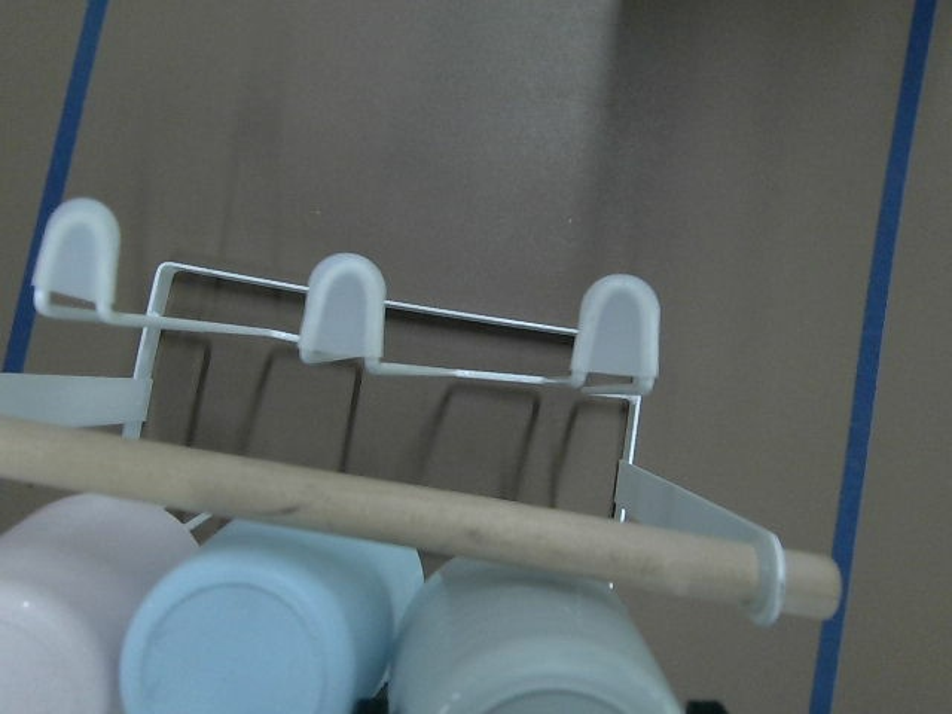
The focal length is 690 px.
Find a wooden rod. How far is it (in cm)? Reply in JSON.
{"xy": [372, 513], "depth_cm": 14.8}
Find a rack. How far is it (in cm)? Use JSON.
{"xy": [341, 307], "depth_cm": 16.8}
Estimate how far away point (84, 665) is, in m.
0.16
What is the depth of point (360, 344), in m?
0.17
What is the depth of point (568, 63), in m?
0.33
